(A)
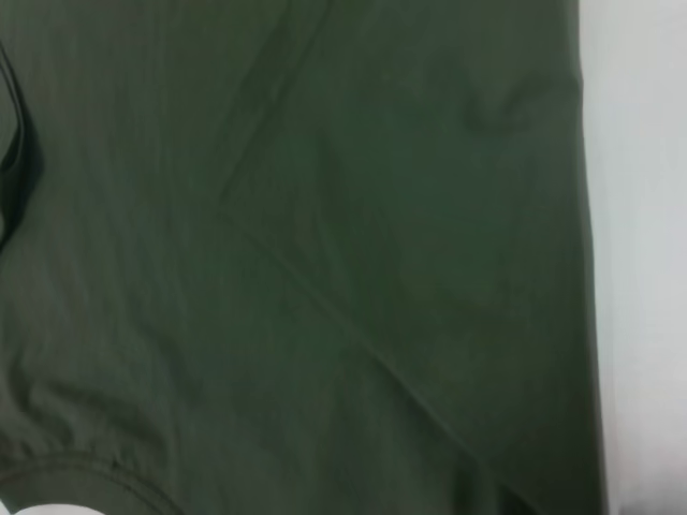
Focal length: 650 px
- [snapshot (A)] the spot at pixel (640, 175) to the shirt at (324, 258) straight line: 11.5 centimetres
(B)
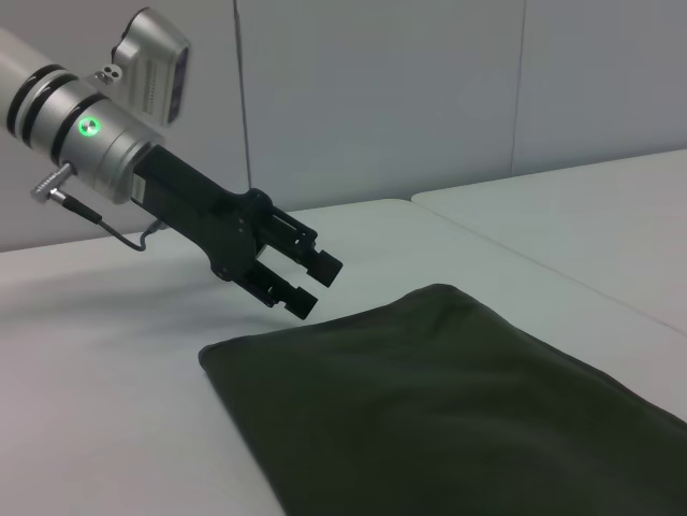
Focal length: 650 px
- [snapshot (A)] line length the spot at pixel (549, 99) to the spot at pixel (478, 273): 5.9 centimetres
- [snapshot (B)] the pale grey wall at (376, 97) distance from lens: 81.9 centimetres
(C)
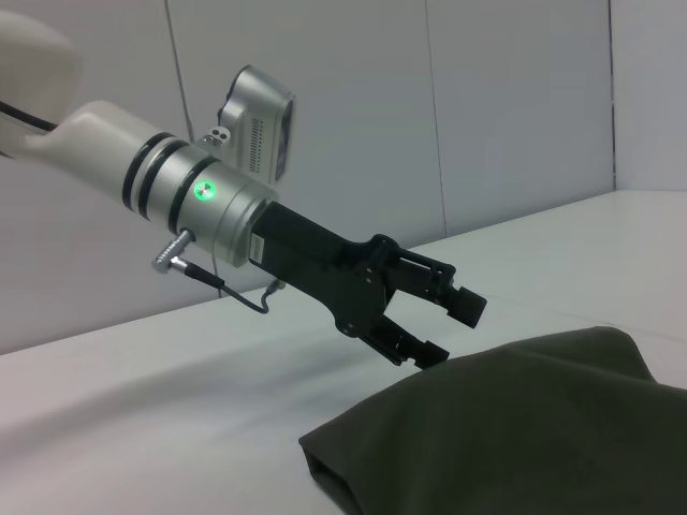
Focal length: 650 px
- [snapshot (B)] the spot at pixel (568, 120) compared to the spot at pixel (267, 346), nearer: the spot at pixel (267, 346)
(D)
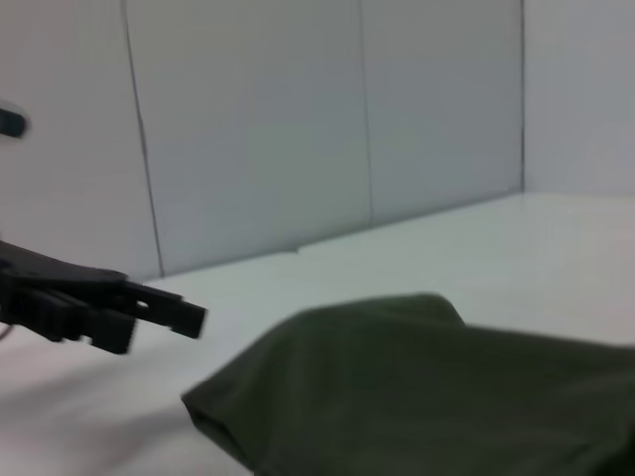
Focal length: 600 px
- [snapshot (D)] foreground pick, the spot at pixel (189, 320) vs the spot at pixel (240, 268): the spot at pixel (189, 320)
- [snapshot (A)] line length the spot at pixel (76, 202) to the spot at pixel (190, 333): 12.2 centimetres
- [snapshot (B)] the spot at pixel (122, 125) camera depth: 45.0 centimetres
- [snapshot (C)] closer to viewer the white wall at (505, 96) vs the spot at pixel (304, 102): the spot at pixel (304, 102)
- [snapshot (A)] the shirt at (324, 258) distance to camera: 25.1 centimetres
